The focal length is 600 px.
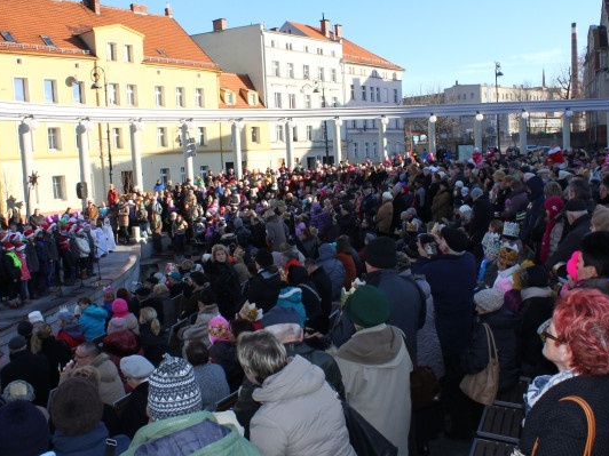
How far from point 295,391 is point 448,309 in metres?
3.23

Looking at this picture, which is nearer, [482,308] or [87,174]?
[482,308]

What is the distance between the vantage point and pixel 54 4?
4166 cm

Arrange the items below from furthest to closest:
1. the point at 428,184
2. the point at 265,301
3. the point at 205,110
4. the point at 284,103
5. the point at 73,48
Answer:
the point at 284,103 → the point at 73,48 → the point at 205,110 → the point at 428,184 → the point at 265,301

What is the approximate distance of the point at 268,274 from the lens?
7784 mm

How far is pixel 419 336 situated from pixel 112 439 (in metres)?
2.98

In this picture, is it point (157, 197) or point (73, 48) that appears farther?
point (73, 48)

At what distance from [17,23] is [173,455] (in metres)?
41.3

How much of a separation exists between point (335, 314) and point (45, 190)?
32955mm

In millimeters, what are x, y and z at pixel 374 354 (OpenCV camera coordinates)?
(485, 875, 4170)

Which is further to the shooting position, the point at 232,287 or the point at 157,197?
the point at 157,197

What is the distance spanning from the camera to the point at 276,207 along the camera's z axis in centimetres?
1648

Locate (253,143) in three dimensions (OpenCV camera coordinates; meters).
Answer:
(-4.43, -7.37, 52.51)

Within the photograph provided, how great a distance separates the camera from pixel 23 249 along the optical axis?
13.3 m

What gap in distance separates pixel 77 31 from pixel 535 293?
41775 millimetres

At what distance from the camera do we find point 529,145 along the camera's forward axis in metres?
58.5

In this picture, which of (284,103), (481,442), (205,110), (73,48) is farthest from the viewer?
(284,103)

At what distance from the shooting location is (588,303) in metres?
2.64

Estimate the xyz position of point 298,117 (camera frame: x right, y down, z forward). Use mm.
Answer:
(-360, -6335, 34432)

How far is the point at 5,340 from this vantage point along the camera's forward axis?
432 inches

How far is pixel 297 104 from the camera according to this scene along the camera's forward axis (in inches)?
2300

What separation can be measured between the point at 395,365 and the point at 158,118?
27.4 meters

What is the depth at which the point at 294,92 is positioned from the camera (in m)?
57.8
